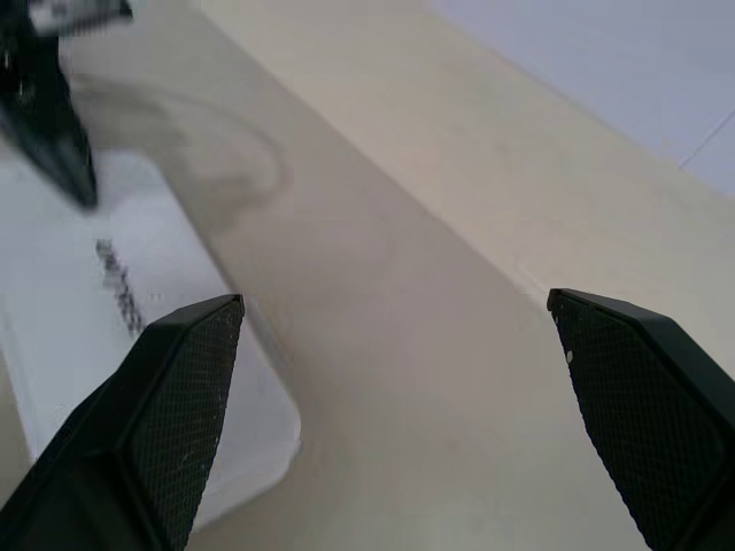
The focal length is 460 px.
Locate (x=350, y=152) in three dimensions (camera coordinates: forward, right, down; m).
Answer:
(0.388, -0.009, -0.106)

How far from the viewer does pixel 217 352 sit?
8.6cm

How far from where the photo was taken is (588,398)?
0.280ft

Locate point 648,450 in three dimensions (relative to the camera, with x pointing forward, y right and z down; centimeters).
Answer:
(6.8, 4.4, 2.7)

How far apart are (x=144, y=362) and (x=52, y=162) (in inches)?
7.24

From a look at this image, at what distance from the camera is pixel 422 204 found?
0.362 meters

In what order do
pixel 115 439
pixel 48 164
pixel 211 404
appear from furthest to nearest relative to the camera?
1. pixel 48 164
2. pixel 211 404
3. pixel 115 439

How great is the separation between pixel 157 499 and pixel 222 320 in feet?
0.114

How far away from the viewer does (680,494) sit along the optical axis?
6.2 centimetres

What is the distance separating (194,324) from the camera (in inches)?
3.00

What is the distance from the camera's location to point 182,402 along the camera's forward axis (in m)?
0.069

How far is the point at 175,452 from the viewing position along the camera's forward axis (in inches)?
2.61

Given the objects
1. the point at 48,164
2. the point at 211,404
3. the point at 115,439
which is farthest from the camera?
the point at 48,164

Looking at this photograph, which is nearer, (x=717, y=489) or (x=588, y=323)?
(x=717, y=489)

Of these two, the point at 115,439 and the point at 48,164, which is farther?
the point at 48,164

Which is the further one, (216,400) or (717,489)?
(216,400)

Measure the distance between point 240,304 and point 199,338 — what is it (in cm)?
2.7

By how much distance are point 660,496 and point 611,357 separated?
0.022 metres

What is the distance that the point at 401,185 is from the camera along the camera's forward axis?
373 mm

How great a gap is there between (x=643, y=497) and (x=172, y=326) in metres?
0.080

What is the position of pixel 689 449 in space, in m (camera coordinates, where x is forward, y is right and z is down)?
(0.060, 0.044, 0.024)

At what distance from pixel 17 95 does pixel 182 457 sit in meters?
0.214

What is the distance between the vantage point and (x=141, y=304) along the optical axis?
0.184 m
